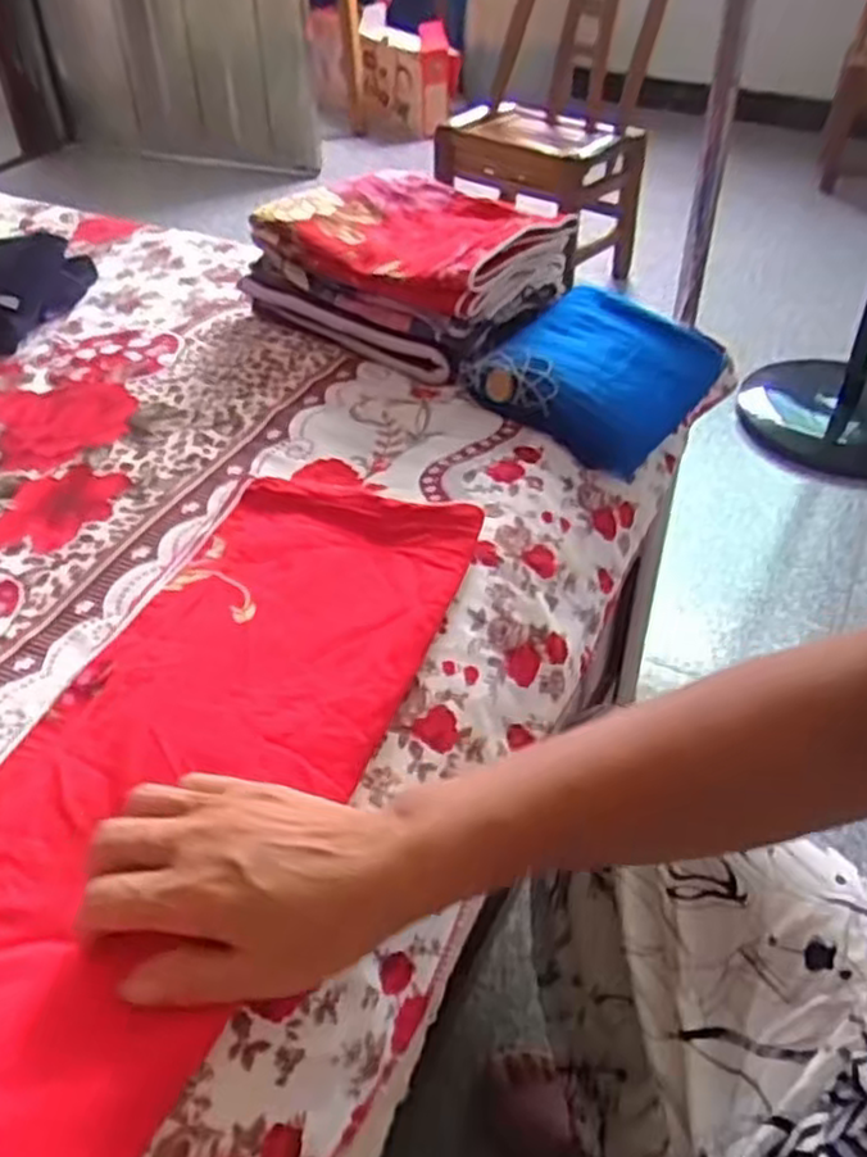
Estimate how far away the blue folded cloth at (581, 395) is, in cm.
65.6
